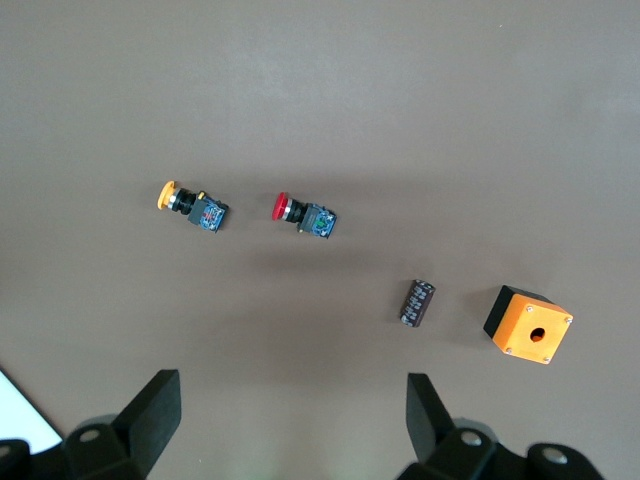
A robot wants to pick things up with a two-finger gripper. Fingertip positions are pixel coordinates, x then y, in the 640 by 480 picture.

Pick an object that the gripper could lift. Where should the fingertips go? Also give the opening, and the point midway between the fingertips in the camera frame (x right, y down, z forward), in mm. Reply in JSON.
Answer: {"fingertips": [[296, 235], [311, 193]], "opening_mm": 59, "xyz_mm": [-25, -35, 509]}

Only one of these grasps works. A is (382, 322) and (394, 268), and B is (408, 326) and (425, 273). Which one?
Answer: B

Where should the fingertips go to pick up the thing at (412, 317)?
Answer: [[394, 294], [438, 301]]

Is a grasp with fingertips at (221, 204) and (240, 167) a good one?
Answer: No

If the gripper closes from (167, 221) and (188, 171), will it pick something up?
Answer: Yes

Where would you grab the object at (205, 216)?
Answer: [[188, 223], [204, 183]]

